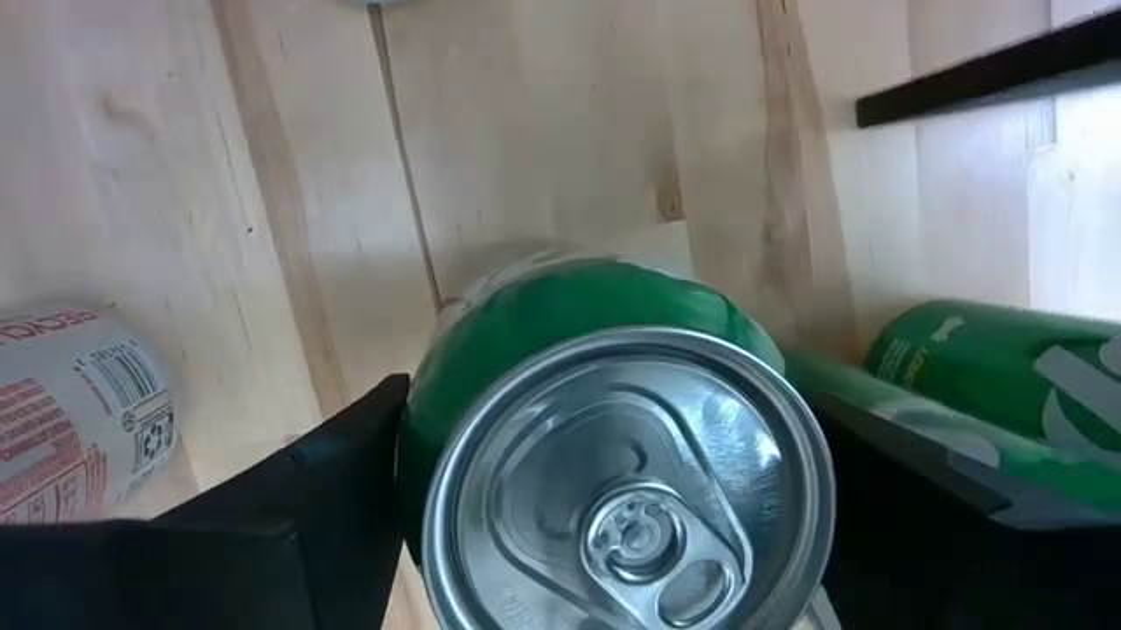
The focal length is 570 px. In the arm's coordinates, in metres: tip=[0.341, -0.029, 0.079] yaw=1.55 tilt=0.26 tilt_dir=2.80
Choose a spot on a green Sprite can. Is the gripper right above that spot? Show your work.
Green Sprite can: at (613, 440)
Spot straight below the gripper: (612, 405)
Error right in the picture ≈ -0.006 m
Error up in the picture ≈ 0.006 m (measured in the arm's xy plane; from this camera angle, the point appears below the landing spot)
Picture right, in the arm's axes = (cos(yaw), sin(yaw)) = (cos(1.55), sin(1.55)) = (0.021, 1.000)
Picture up, in the arm's axes = (-sin(yaw), cos(yaw)) = (-1.000, 0.021)
Move = error right · picture right + error up · picture up = -0.006 · (0.021, 1.000) + 0.006 · (-1.000, 0.021) = (-0.006, -0.006) m
Target = tip + move = (0.341, -0.029) + (-0.006, -0.006) = (0.335, -0.035) m
Distance to move = √((-0.006)² + (-0.006)²) = 0.008 m
Lined up (within 0.02 m)? 0.008 < 0.02, so yes
